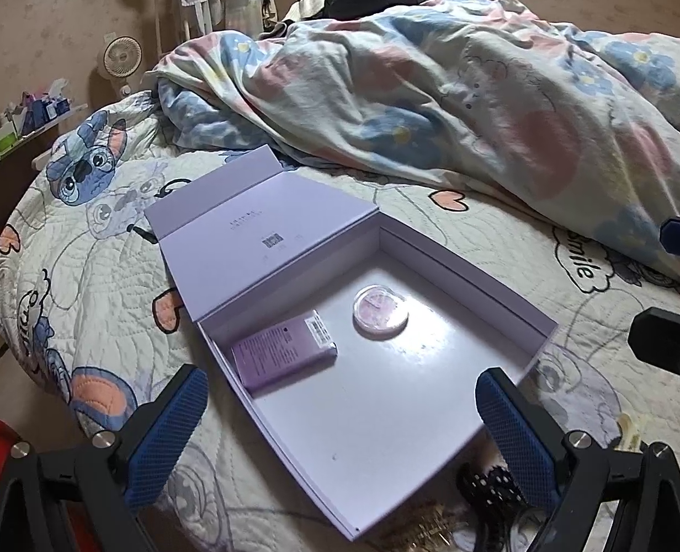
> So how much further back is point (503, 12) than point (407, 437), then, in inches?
8.7in.
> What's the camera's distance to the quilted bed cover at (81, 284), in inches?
14.6in.
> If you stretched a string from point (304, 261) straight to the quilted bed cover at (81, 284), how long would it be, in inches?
13.0in.
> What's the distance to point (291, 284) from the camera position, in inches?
13.1in.
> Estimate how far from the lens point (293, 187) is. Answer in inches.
17.8in.
